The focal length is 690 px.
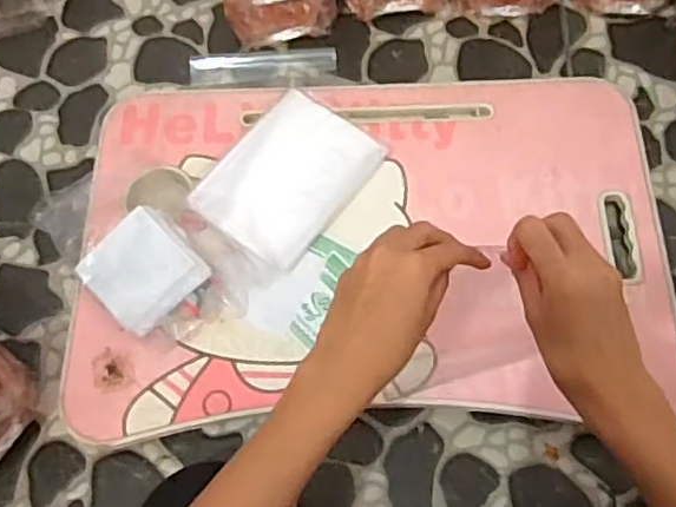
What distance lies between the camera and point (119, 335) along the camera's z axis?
668 mm

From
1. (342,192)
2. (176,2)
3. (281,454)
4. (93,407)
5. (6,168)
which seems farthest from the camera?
(176,2)

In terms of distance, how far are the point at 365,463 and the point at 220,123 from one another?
0.397 metres

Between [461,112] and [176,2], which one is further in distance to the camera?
[176,2]

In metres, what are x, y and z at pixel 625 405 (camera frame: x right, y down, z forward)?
(0.159, 0.084, 0.375)

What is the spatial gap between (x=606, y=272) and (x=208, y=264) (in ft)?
1.315

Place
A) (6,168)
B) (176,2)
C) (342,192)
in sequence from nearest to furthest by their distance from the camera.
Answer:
(342,192), (6,168), (176,2)

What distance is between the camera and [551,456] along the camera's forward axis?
0.643m

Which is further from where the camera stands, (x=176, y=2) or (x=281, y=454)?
(x=176, y=2)

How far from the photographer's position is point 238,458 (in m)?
0.388

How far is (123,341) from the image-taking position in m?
0.667

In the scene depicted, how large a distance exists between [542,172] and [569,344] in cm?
36.0

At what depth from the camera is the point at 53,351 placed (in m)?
0.716

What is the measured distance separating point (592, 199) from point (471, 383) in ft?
0.770

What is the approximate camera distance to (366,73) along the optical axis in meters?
0.836

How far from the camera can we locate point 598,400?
15.04 inches

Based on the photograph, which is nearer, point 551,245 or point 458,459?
point 551,245

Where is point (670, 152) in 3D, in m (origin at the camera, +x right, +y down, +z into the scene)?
(0.374, -0.113, 0.762)

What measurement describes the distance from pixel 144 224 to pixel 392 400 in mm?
297

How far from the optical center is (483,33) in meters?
0.839

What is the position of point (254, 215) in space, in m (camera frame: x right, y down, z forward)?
(-0.084, -0.038, 0.695)

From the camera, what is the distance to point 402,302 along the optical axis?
0.404 meters

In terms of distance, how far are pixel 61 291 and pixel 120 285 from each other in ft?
0.379
